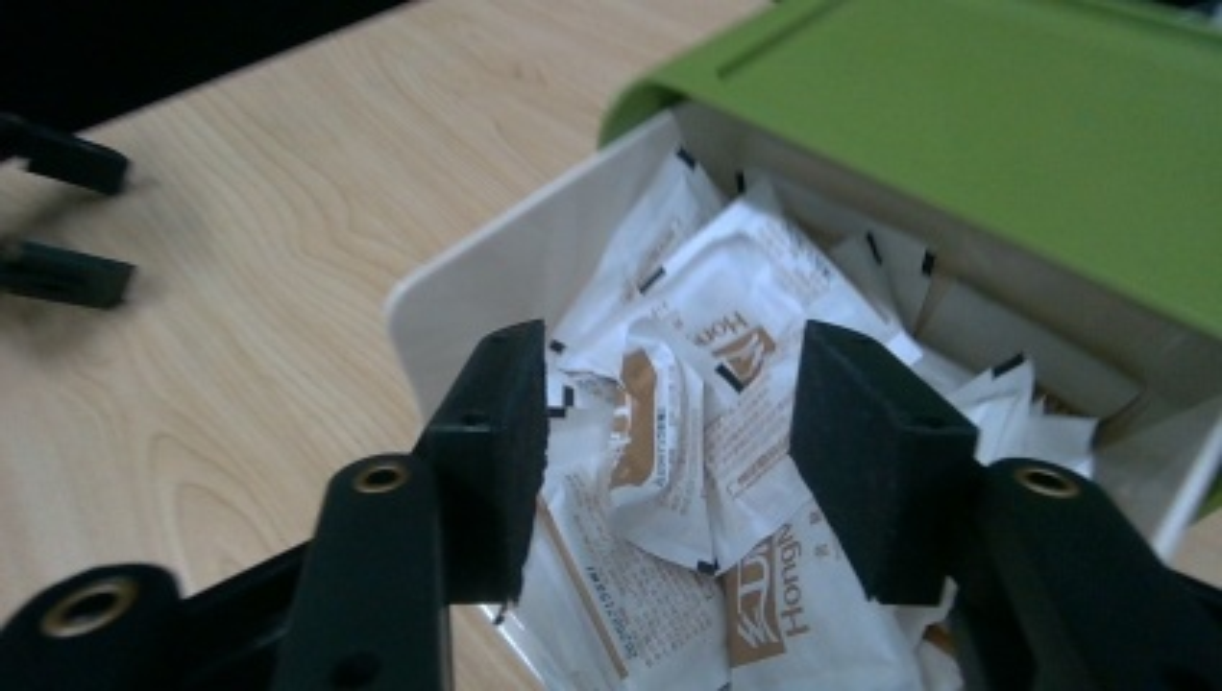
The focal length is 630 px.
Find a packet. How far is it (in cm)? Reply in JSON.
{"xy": [658, 502], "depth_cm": 14.9}
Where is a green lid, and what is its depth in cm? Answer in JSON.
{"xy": [1030, 110], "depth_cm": 15.0}
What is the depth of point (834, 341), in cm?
9.2
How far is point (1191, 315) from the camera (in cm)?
10.5
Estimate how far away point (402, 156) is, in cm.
35.5
